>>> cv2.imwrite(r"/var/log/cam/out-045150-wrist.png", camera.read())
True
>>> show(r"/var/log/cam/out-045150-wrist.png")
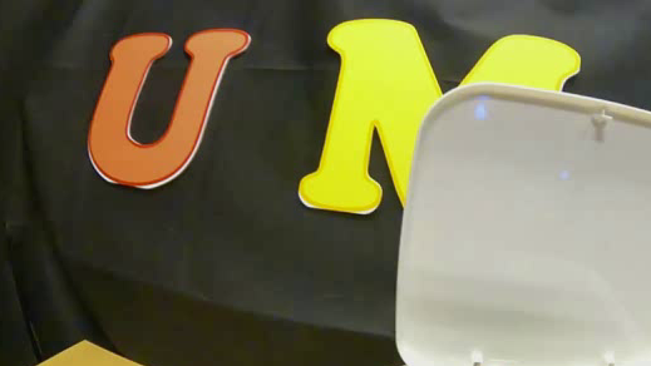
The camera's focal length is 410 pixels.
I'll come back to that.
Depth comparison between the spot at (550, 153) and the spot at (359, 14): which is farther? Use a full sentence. Given the spot at (550, 153) and the spot at (359, 14), the farther one from the lens is the spot at (359, 14).
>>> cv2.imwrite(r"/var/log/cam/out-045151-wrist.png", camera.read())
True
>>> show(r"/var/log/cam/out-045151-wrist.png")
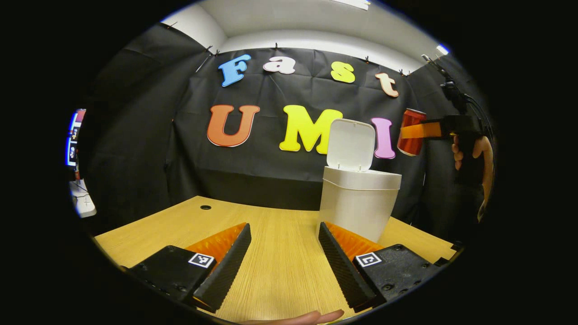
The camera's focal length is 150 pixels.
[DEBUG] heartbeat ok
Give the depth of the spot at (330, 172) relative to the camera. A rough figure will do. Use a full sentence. The estimated depth of the spot at (330, 172) from the camera is 0.38 metres.
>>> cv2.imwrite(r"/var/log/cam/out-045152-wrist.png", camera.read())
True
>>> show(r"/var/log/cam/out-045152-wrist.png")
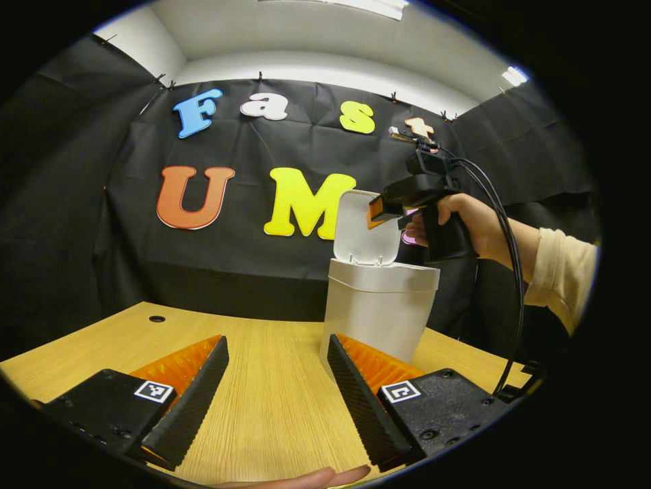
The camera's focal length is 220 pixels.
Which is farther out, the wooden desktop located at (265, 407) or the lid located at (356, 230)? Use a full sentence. Of the pair the wooden desktop located at (265, 407) and the lid located at (356, 230), the one farther out is the lid.
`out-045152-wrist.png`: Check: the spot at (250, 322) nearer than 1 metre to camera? Yes
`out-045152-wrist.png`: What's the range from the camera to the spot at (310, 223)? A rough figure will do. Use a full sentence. In camera coordinates, the spot at (310, 223) has a depth of 0.79 metres.
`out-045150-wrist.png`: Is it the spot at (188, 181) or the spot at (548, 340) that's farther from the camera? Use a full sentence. Checking the spot at (188, 181) against the spot at (548, 340), the farther from the camera turns out to be the spot at (188, 181).
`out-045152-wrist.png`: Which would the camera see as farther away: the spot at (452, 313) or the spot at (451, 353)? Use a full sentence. As for the spot at (452, 313) and the spot at (451, 353), the farther away is the spot at (452, 313).
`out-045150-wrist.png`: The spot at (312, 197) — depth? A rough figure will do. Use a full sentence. The depth at the spot at (312, 197) is 0.52 metres.
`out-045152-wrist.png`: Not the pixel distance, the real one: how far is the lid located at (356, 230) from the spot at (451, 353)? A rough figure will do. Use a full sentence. The lid located at (356, 230) and the spot at (451, 353) are 0.51 metres apart.
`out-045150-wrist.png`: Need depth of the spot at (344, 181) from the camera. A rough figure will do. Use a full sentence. The spot at (344, 181) has a depth from the camera of 0.52 metres.
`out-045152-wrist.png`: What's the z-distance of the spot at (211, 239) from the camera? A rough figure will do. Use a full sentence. The z-distance from the camera to the spot at (211, 239) is 0.67 metres.
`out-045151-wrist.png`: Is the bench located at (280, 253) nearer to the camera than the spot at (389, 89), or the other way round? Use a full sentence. Of the spot at (389, 89) and the bench located at (280, 253), the lower depth value goes to the bench located at (280, 253).
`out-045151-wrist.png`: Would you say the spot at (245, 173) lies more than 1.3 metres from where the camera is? No
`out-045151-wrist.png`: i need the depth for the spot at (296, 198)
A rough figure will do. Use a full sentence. The depth of the spot at (296, 198) is 0.72 metres.
